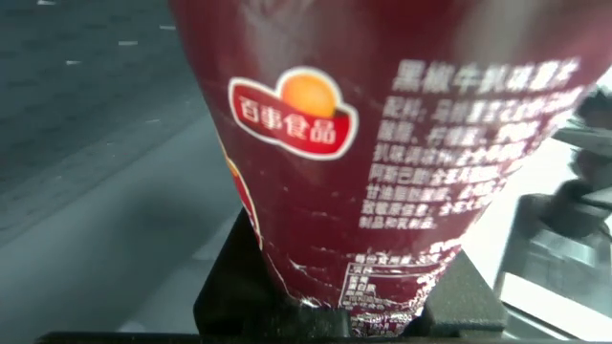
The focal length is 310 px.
camera to pixel x=104, y=324 distance pls
I need it in centimeters. Answer: 26.0 centimeters
